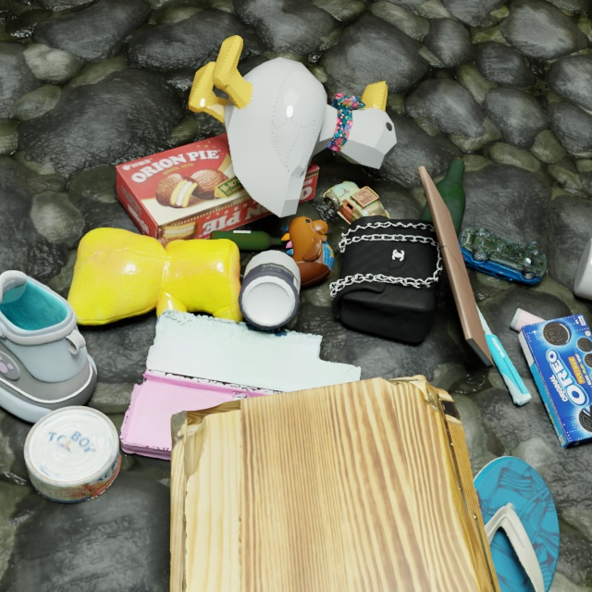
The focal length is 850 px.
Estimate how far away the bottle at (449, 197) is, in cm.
116.2
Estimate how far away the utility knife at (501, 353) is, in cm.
102.4
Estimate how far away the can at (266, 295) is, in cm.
95.3
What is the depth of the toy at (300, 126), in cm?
105.6
